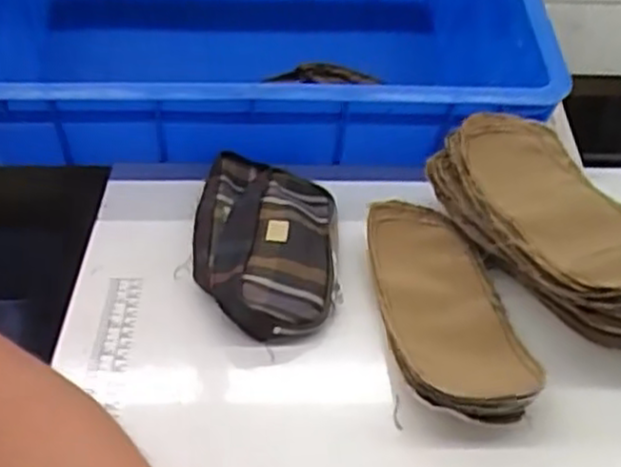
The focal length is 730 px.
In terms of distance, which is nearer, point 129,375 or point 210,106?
point 129,375

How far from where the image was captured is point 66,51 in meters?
0.846

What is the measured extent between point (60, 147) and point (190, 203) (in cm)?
13.6

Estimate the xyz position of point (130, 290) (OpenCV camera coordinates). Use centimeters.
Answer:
(-12.2, 3.9, 49.1)

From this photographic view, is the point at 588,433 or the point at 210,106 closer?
the point at 588,433

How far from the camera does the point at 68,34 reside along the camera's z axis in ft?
2.833

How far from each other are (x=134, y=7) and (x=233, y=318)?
21.80 inches

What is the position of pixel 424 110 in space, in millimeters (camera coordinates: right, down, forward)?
(95, -105, 631)

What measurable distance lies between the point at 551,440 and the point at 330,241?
19.4 centimetres

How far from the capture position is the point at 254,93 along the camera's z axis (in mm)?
595

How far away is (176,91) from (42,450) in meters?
0.358

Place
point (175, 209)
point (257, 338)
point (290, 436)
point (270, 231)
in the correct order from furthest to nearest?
point (175, 209) → point (270, 231) → point (257, 338) → point (290, 436)

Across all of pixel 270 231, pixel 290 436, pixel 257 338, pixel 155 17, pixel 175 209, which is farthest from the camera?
pixel 155 17

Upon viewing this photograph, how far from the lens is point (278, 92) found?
1.961 ft

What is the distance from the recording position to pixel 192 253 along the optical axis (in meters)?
0.516

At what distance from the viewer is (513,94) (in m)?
0.624

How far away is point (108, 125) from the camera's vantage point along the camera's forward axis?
608 millimetres

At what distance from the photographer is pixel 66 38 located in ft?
2.823

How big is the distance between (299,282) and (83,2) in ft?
1.865

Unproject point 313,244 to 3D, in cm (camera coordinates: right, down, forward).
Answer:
(0.2, 0.8, 51.8)

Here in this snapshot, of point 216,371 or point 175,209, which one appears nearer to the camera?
point 216,371

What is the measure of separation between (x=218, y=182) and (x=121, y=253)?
10.3 cm

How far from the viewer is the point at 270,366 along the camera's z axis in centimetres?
43.9
